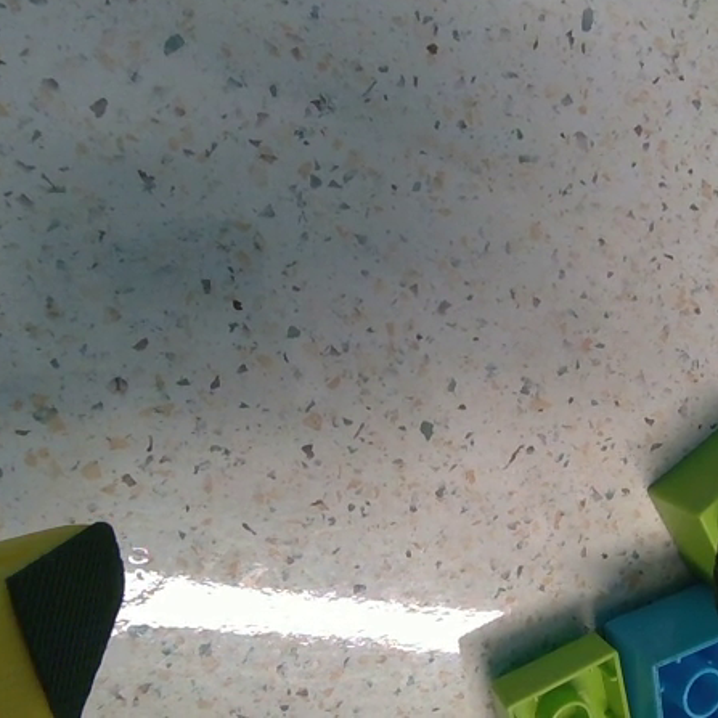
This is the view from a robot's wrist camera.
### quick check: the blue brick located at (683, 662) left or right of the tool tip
Right.

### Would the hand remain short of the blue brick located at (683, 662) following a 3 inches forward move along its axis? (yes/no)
No.

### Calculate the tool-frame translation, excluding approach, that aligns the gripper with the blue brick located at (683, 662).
2.6 inches right, 2.8 inches down.

